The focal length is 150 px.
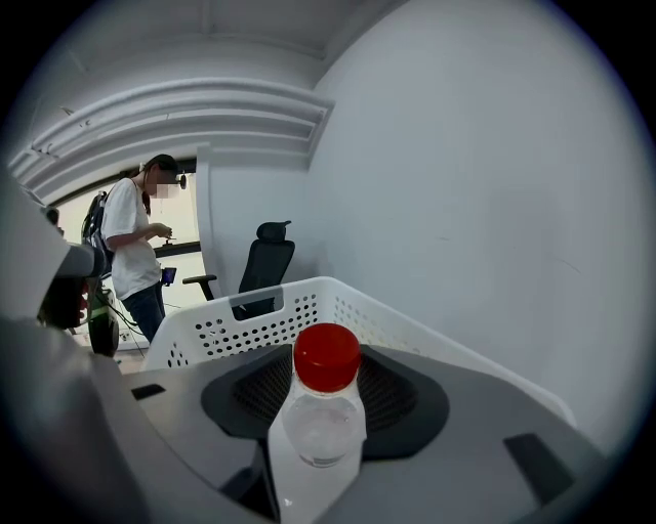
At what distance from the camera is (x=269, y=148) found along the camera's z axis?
1198 millimetres

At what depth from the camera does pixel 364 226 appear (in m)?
0.887

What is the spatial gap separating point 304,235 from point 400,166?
115.4 cm

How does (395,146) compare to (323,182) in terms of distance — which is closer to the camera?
(395,146)

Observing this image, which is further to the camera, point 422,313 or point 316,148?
point 316,148

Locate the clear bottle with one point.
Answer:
(324, 439)

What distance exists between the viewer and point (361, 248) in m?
0.939

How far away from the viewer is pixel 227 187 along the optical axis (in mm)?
1149

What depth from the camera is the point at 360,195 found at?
2.869 ft

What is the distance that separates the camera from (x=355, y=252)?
3.265ft

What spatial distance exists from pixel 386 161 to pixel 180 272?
2059 mm

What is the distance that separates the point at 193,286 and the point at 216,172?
119.5 centimetres

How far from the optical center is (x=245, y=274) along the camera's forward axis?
3.968 ft

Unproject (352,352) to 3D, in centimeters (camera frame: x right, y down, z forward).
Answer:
(1.4, 4.7, 7.9)

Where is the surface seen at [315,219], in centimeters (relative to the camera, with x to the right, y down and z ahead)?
(-9.9, -44.8, 139.5)

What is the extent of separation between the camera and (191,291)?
1.388 metres

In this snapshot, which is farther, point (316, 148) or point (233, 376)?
point (316, 148)

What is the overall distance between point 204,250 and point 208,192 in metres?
0.503
